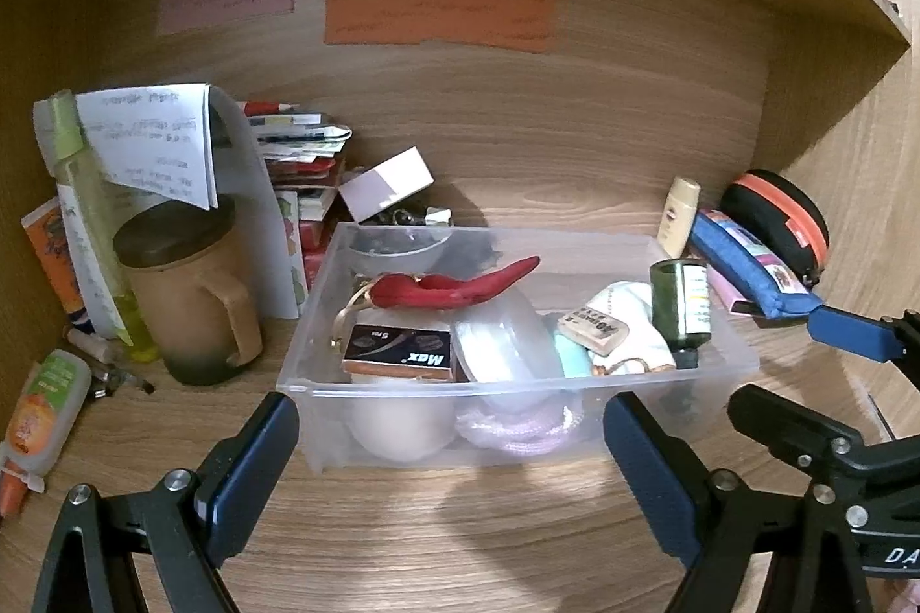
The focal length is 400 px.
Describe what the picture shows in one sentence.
A clear plastic container of small items sits on a wood-grain shelf among a mug, bottles, papers and pouches, with black and blue gripper fingers in the foreground.
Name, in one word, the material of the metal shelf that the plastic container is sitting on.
Wood
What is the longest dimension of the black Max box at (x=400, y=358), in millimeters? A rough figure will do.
about 47 mm
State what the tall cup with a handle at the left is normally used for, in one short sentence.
It is normally used for holding drinks.
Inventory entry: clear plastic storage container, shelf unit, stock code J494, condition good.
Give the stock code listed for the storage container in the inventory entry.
Stock code J494
